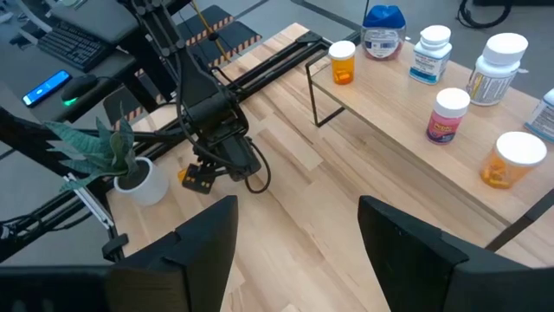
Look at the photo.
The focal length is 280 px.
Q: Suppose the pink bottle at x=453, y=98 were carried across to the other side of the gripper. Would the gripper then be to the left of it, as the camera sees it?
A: no
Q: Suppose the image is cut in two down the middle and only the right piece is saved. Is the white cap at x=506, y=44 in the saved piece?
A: yes
